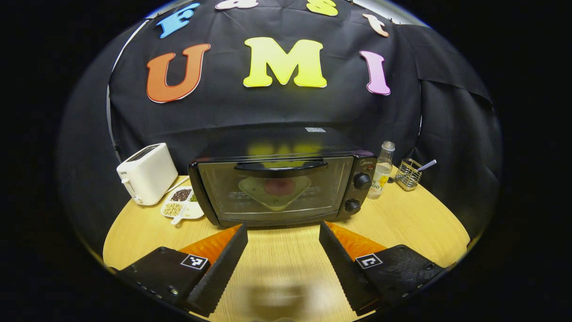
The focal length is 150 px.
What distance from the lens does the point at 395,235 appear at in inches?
9.24

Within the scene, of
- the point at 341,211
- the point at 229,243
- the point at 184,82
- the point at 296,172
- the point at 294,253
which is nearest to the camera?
the point at 229,243

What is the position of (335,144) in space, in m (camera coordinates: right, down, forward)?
(0.091, -0.034, 0.263)

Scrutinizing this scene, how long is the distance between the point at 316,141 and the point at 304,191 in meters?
0.107

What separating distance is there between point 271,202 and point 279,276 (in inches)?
6.16

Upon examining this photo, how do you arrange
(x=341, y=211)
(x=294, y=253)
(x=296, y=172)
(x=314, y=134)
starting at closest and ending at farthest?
(x=296, y=172) → (x=294, y=253) → (x=341, y=211) → (x=314, y=134)

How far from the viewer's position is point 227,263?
78mm

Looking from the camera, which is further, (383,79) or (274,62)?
(383,79)

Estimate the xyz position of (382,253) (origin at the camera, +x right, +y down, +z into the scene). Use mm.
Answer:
(63, 68, 64)

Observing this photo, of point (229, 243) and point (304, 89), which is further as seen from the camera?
point (304, 89)

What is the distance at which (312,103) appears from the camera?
53.8 centimetres

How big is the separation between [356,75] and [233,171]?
67.3 cm

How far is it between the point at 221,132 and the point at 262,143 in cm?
30.9

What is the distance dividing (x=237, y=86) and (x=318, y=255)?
607mm

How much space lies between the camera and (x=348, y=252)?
0.081 metres

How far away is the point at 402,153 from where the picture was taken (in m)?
0.719

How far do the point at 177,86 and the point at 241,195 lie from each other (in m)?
0.535

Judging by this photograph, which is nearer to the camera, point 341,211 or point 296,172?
point 296,172

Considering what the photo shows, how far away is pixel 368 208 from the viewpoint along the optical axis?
32.8 centimetres

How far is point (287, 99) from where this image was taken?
51.6 centimetres

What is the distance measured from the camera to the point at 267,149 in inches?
9.35

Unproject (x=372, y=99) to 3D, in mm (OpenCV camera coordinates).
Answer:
(406, -327, 565)

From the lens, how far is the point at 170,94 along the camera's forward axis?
39.2 centimetres
